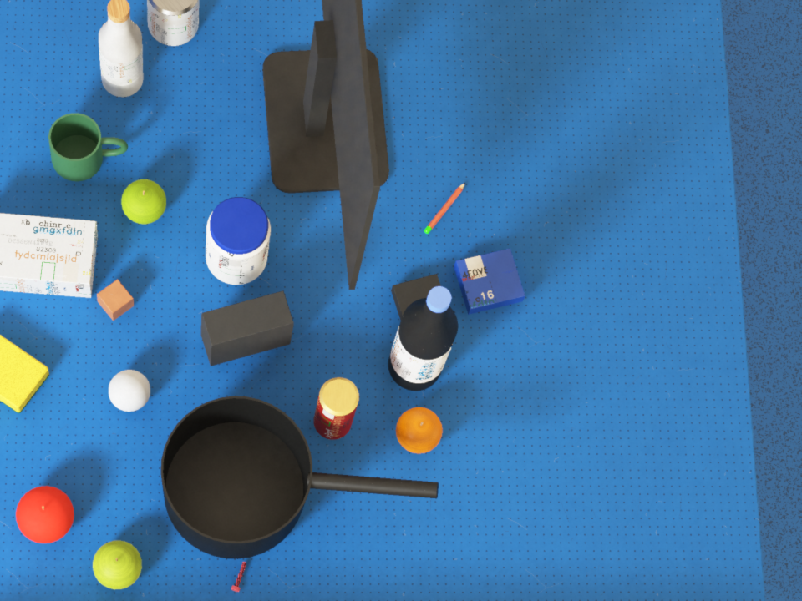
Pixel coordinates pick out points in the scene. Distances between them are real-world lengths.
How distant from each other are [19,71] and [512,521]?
959 mm

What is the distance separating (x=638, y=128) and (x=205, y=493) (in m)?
0.840

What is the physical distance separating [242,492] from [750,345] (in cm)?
120.9

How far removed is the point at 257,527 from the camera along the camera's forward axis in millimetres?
2954

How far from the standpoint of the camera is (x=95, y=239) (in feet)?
9.942

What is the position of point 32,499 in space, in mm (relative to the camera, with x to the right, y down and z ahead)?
(-488, 264, 2873)

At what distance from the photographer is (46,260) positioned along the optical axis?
298.5cm

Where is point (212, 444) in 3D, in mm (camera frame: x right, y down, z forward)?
(-259, 198, 2984)

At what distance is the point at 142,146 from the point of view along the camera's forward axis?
3116 mm

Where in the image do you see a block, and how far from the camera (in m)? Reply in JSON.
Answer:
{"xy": [115, 300], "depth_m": 3.002}

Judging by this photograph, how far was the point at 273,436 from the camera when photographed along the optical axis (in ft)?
9.829

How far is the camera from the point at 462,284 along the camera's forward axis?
121.03 inches

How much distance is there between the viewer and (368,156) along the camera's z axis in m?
2.595

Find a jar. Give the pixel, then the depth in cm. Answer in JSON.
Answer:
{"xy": [237, 240], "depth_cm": 294.1}

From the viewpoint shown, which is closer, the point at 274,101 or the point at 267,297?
the point at 267,297

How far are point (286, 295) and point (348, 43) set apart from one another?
0.465 m

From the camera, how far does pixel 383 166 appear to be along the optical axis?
313.2cm
